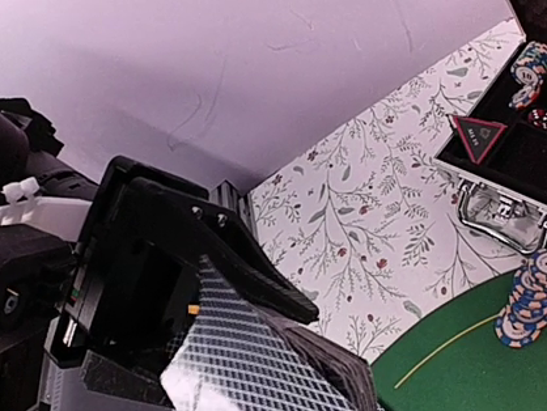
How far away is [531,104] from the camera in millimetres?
407

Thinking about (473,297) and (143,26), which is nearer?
(473,297)

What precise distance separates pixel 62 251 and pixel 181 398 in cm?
6.6

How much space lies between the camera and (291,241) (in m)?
0.556

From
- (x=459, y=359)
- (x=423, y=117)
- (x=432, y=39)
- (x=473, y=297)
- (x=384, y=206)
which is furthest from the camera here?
(x=432, y=39)

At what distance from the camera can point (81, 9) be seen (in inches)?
21.05

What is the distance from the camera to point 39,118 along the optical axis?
0.264m

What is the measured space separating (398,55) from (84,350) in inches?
23.87

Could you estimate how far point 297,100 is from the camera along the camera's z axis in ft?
2.201

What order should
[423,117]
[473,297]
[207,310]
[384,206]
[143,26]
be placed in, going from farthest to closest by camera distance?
1. [143,26]
2. [423,117]
3. [384,206]
4. [473,297]
5. [207,310]

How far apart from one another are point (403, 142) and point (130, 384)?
44.9cm

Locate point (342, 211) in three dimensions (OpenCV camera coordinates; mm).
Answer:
(82, 7, 528)

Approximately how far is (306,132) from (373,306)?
0.361 m

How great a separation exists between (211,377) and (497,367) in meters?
0.267

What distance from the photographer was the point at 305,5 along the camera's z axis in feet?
1.893

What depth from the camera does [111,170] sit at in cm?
17.9

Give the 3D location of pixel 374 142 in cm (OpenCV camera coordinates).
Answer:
(13.0, -8.3, 56.4)

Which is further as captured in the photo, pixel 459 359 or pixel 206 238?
pixel 459 359

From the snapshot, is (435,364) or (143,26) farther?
(143,26)

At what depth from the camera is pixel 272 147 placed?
71.8 centimetres

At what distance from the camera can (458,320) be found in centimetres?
35.3

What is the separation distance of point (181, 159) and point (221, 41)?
208 mm

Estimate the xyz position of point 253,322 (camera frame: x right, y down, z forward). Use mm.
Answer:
(-7, 36, 136)
